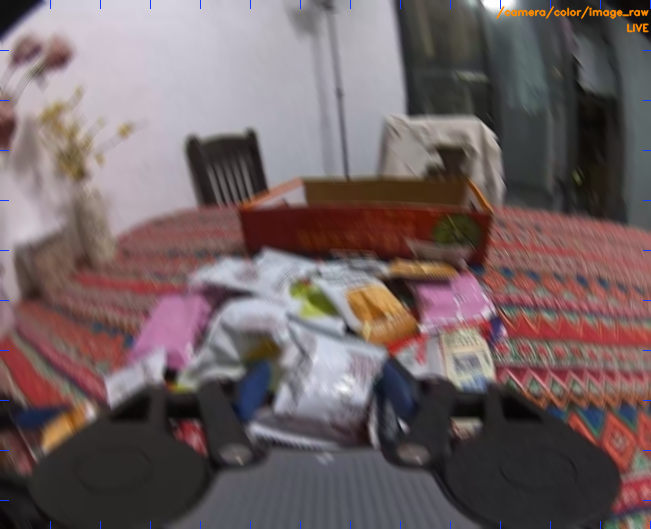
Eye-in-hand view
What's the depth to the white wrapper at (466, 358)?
14.7 cm
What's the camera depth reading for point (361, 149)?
162.7 cm
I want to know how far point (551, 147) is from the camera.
157.8 cm
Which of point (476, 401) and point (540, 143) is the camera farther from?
point (540, 143)
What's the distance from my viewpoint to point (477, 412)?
8.1 cm
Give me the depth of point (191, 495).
4.0 cm
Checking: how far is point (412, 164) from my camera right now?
108.5 cm
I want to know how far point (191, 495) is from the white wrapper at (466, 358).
14.5 cm
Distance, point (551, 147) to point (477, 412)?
248.0 cm
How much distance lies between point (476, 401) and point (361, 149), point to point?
178.5 cm
